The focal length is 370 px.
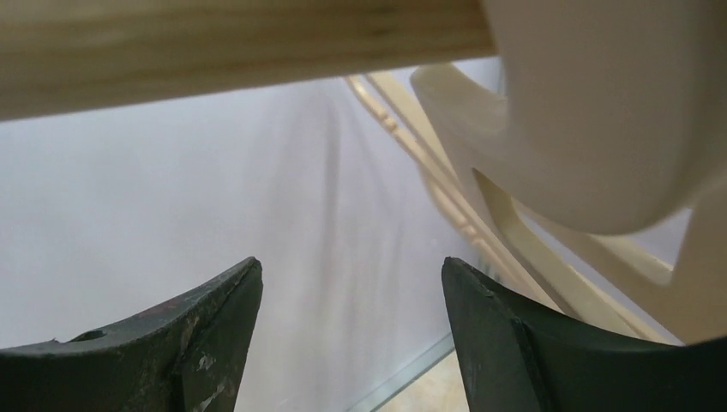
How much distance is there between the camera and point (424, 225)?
481 millimetres

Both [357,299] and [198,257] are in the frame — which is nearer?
[198,257]

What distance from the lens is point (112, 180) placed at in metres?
0.261

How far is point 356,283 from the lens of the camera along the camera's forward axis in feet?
1.498

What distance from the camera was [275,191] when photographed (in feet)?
1.114

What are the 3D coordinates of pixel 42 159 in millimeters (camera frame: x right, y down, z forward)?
(-206, -32, 234)

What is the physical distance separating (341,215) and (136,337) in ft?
1.083

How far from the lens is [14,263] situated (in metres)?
0.249

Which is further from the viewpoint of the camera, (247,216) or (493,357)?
(247,216)

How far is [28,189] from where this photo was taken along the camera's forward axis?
0.237 m

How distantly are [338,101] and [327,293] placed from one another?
22.1 centimetres

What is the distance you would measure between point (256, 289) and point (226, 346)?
3.3cm

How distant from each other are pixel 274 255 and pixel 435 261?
252 mm

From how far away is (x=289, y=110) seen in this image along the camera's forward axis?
0.315 metres

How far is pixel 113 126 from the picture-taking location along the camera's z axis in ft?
0.817

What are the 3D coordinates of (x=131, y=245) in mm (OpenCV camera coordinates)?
(-182, 29, 288)

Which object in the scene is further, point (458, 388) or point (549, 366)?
point (458, 388)
